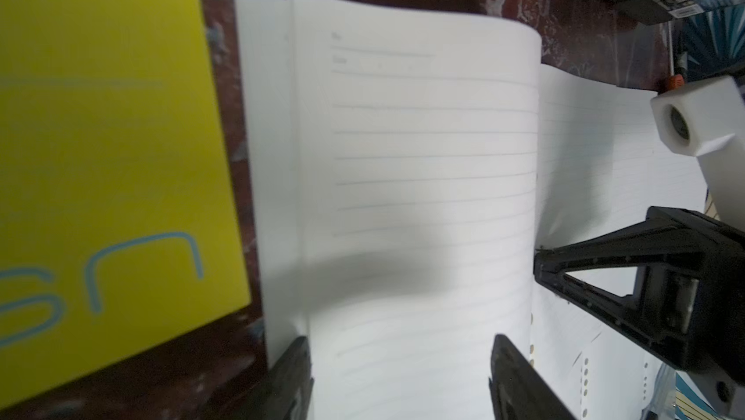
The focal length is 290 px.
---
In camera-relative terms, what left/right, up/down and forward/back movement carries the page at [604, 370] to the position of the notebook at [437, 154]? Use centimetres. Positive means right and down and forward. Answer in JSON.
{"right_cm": -19.4, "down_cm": -19.2, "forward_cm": -18.0}
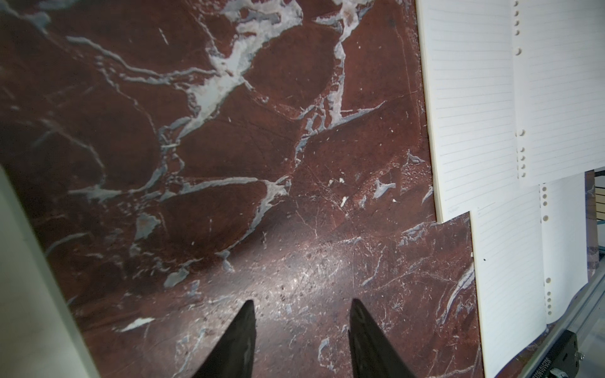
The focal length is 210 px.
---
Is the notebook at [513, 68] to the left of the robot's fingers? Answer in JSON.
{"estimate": false}
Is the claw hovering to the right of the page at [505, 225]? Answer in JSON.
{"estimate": false}
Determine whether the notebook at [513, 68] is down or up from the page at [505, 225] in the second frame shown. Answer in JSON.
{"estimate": "up"}
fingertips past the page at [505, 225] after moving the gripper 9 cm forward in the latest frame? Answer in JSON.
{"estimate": false}
